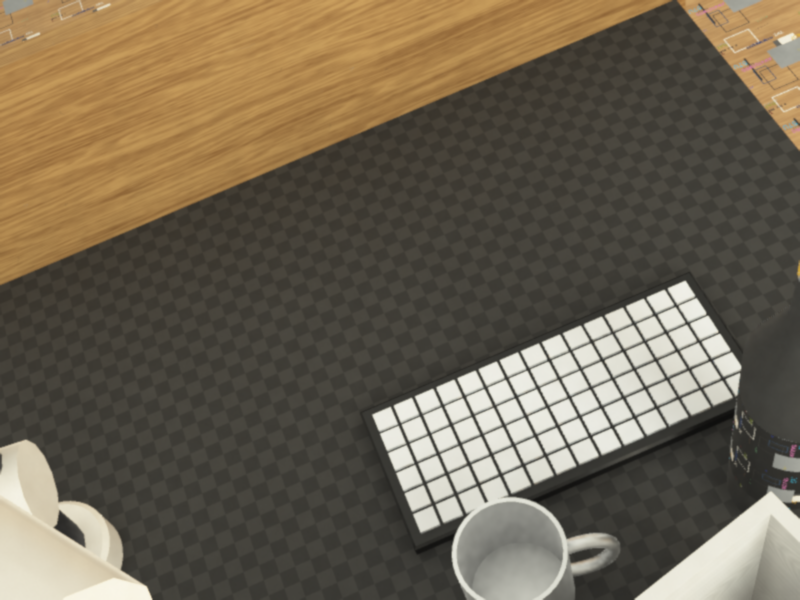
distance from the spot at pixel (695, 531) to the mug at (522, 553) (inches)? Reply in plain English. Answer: The distance of the spot at pixel (695, 531) from the mug at (522, 553) is about 5.1 inches.
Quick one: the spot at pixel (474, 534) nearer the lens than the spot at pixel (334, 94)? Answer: yep
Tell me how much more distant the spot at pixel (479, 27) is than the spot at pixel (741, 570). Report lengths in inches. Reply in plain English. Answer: From the camera, the spot at pixel (479, 27) is more distant than the spot at pixel (741, 570) by 13.6 inches.
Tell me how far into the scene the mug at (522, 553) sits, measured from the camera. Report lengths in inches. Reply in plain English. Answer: The image puts the mug at (522, 553) at a depth of 33.6 inches.
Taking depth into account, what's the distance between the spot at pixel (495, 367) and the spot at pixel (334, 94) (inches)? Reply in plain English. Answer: As the crow flies, the spot at pixel (495, 367) to the spot at pixel (334, 94) is 12.5 inches.
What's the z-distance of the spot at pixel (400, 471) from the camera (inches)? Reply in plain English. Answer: Seen from the camera, the spot at pixel (400, 471) lies at a depth of 35.3 inches.
